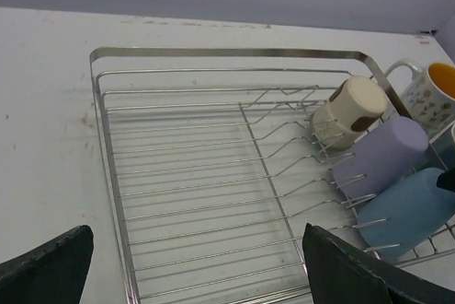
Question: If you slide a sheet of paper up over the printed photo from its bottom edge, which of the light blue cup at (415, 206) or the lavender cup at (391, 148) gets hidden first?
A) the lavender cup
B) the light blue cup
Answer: B

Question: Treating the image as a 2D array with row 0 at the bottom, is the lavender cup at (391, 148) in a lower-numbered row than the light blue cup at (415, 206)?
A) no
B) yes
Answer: A

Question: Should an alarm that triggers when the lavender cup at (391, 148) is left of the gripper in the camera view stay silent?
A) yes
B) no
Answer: A

